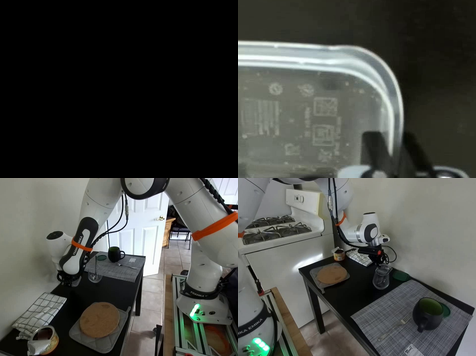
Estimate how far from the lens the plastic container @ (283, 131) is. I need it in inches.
7.4 inches
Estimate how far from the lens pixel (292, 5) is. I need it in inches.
6.7 inches
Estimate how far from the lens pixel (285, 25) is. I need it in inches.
6.9 inches
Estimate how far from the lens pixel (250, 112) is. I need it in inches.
7.3 inches
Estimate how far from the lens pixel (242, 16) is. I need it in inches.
6.9 inches
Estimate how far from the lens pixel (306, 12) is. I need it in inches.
6.8 inches
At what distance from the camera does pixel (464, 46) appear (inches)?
6.8 inches
